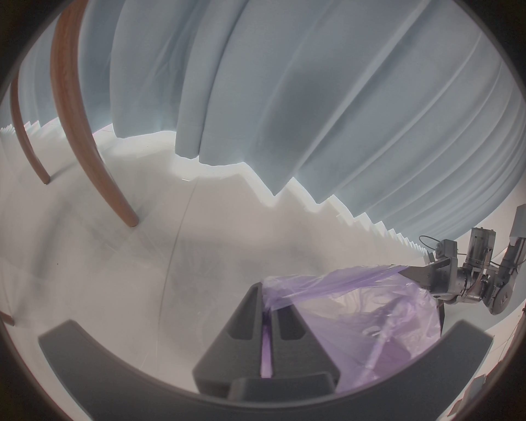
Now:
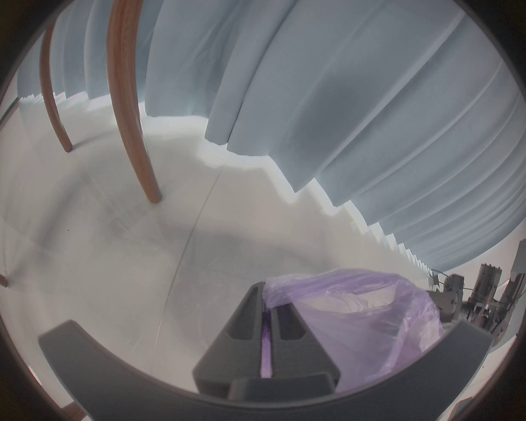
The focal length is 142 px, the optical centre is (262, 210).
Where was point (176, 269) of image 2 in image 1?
[163, 289]
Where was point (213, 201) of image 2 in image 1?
[192, 215]
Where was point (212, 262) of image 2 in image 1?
[197, 277]
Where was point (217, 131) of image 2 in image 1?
[186, 144]
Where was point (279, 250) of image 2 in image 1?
[264, 256]
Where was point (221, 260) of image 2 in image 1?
[206, 274]
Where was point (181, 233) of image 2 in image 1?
[163, 252]
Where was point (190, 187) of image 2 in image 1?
[167, 204]
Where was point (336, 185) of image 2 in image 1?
[316, 182]
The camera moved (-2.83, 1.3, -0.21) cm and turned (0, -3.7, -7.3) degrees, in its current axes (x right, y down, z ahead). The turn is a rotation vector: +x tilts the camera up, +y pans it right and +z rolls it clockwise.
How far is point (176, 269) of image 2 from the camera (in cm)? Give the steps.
Match in image 1: (163, 289)
Lens distortion: too large to triangulate
Depth by eye ≈ 21.2 cm
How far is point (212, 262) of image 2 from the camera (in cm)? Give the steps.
Match in image 1: (197, 277)
Lens distortion: too large to triangulate
Depth by eye ≈ 24.7 cm
